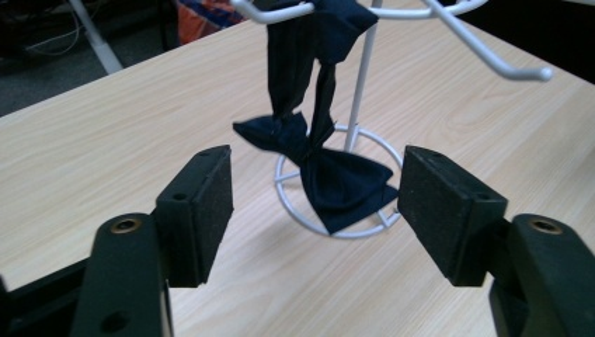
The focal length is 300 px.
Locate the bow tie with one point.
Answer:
(337, 180)

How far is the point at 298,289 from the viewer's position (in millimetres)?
252

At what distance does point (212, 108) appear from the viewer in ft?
1.224

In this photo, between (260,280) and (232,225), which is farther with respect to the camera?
(232,225)

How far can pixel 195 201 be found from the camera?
74 millimetres

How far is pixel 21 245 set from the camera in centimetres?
26.9

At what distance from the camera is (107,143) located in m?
0.337

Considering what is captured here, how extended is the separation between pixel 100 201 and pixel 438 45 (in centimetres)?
49.6

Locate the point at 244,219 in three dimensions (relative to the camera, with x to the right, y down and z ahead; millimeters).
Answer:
(-48, 49, 288)

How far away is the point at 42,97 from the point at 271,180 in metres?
1.373

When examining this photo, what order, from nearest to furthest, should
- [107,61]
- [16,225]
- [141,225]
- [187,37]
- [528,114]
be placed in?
[141,225], [16,225], [528,114], [187,37], [107,61]

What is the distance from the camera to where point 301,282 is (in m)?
0.256

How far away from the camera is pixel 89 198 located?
29.7 cm

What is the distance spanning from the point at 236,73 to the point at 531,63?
428 mm

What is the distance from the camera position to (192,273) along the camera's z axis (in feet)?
0.256

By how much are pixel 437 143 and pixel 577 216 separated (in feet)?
0.484

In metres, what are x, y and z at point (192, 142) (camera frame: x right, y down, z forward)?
(-0.116, -0.029, 0.341)

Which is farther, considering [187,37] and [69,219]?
[187,37]
